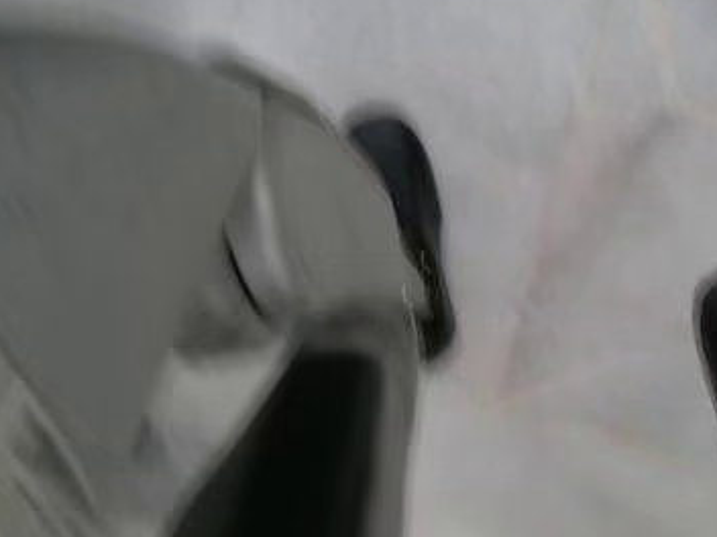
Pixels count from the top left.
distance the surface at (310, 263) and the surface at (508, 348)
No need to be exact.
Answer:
39 cm
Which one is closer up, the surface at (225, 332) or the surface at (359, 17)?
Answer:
the surface at (225, 332)
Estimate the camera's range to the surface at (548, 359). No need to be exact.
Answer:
62 cm
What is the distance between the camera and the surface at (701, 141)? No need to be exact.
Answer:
56 cm
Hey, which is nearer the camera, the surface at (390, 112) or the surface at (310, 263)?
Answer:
the surface at (310, 263)
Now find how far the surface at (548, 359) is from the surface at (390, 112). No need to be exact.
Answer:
22 cm
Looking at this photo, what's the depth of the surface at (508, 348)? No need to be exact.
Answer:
62 cm
